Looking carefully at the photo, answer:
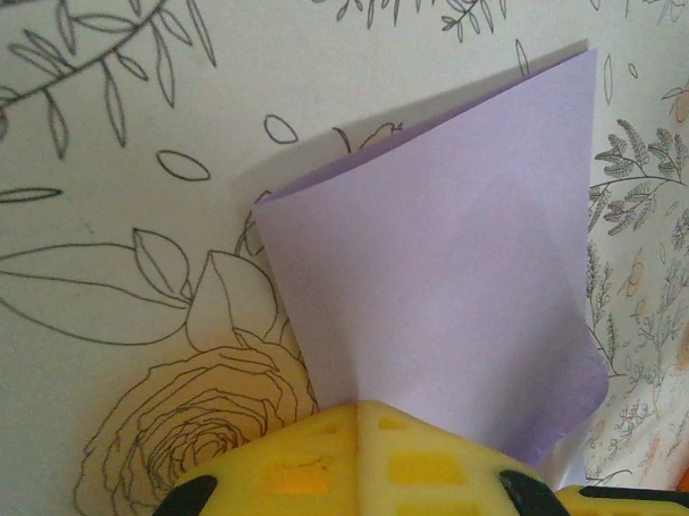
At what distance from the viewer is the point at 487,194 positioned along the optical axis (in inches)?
3.90

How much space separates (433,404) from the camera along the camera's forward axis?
0.107 m

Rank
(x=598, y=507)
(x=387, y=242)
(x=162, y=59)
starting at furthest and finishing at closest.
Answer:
1. (x=598, y=507)
2. (x=387, y=242)
3. (x=162, y=59)

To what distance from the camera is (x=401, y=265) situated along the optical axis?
8.9 centimetres

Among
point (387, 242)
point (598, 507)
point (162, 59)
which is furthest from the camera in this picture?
point (598, 507)

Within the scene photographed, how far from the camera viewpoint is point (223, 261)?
0.068 m

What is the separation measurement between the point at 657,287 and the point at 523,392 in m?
0.094

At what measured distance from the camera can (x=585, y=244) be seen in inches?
5.27

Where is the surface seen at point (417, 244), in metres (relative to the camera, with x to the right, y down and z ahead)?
(0.015, -0.003, 0.090)

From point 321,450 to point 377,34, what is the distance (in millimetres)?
69

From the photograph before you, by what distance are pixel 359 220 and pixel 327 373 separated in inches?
1.19

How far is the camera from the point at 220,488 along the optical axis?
0.061 m

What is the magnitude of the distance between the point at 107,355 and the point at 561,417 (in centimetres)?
15.0

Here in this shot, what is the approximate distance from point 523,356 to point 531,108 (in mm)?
69

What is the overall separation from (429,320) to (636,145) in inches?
3.81

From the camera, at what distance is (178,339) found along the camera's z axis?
0.067 metres

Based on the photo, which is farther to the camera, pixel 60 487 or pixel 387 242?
pixel 387 242

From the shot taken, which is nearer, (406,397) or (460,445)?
(460,445)

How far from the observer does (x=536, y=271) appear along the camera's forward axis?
0.393 ft

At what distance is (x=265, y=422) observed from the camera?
0.081 meters

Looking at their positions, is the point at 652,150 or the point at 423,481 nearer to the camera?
the point at 423,481

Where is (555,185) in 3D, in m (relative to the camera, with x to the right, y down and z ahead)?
(0.055, -0.019, 0.115)

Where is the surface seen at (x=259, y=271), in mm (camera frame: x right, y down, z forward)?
(-14, 2, 72)
